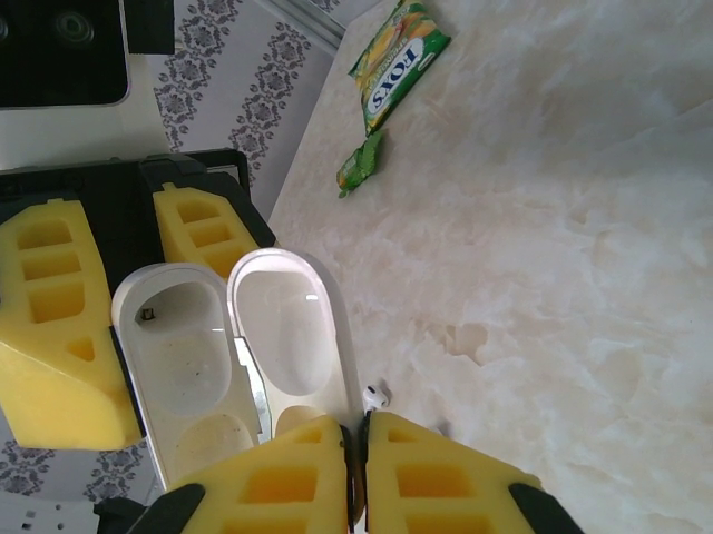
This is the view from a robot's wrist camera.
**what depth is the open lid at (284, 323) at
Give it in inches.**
3.5 in

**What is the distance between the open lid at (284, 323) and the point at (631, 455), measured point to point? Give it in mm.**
199 mm

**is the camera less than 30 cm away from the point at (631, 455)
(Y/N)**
Y

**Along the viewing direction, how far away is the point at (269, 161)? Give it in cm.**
79.4 cm

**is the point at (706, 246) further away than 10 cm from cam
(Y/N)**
Y

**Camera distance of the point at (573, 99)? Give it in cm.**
30.3 cm

